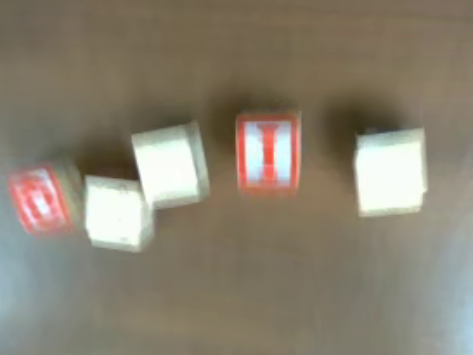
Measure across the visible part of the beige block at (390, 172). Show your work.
Real size ~ 3.5 cm
Opposite edges: (356, 174), (427, 170)
Apparent size = sqrt((427 - 356)**2 + (174 - 170)**2) = 71 px
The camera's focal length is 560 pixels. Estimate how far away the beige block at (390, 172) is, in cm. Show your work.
Depth = focal length * real size / apparent size = 560 * 3.5 / 71 = 27.6 cm
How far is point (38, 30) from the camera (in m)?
0.339
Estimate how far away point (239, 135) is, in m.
0.299
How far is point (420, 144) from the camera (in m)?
0.281
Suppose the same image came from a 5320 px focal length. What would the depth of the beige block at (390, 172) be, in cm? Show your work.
Depth = focal length * real size / apparent size = 5320 * 3.5 / 71 = 262.3 cm
